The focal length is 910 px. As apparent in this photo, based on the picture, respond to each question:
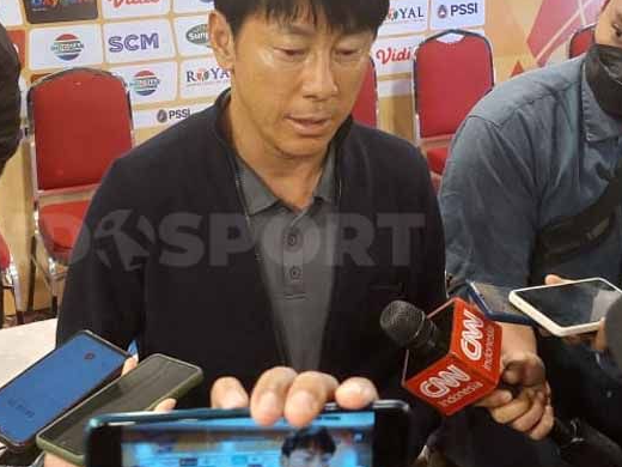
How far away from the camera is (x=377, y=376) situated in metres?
1.44

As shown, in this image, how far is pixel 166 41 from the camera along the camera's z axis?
3.90m

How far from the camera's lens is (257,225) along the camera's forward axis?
54.1 inches

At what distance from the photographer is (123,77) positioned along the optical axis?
3867 millimetres

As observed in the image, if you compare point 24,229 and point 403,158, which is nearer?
point 403,158

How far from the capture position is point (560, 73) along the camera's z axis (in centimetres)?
171

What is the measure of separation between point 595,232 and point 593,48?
33 centimetres

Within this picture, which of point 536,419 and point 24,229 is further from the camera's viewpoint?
point 24,229

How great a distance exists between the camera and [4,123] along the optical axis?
326cm

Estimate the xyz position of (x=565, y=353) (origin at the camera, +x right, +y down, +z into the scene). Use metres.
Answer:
(0.41, 0.20, 1.58)

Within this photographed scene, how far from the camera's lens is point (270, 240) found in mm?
1382

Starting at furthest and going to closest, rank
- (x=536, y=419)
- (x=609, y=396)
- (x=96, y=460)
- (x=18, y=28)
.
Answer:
(x=18, y=28), (x=609, y=396), (x=536, y=419), (x=96, y=460)

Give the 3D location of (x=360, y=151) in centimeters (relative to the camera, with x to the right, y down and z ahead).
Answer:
(7, -13, 144)

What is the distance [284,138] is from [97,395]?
577mm

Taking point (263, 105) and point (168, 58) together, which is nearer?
point (263, 105)

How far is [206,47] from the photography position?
3949 mm

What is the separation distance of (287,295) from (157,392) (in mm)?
529

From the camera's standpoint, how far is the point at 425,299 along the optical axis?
4.92 ft

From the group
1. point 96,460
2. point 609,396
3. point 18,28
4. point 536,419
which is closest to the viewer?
point 96,460

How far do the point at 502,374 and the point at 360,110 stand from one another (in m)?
2.96

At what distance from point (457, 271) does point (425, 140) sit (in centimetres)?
282

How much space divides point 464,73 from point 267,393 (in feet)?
12.6

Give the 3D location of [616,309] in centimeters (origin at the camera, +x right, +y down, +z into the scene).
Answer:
(18, 4, 57)
